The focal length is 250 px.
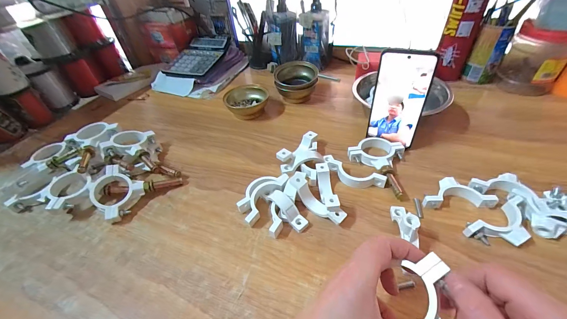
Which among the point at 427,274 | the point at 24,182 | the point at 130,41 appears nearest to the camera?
the point at 427,274

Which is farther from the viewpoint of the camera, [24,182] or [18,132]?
[18,132]

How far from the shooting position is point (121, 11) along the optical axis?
715mm

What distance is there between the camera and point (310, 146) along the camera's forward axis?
0.438 meters

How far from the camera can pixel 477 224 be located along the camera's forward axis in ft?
0.996

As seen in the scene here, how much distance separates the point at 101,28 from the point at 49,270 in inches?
27.36

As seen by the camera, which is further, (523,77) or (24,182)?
(523,77)

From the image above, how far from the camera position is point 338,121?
1.709ft

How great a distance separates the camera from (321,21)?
614mm

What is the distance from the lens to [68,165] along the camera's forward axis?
16.90 inches

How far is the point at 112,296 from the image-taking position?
298 mm

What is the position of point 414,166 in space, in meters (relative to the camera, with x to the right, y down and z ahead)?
(0.211, 0.012, 0.404)

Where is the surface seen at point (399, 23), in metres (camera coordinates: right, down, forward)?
(0.280, -0.329, 0.610)

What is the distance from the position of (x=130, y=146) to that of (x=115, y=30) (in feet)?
1.641

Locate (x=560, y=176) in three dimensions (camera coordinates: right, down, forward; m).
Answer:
(0.407, 0.025, 0.371)

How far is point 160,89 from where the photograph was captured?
2.242 ft

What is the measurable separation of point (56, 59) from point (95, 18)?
0.163 meters

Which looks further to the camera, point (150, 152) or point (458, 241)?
point (150, 152)

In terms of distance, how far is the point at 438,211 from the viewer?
34.1 cm

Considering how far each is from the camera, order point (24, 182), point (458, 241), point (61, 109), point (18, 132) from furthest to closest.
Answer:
point (61, 109) > point (18, 132) > point (24, 182) > point (458, 241)

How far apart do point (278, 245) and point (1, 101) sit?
678mm

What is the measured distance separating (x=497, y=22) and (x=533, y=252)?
1.491 ft

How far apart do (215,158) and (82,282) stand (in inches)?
9.68
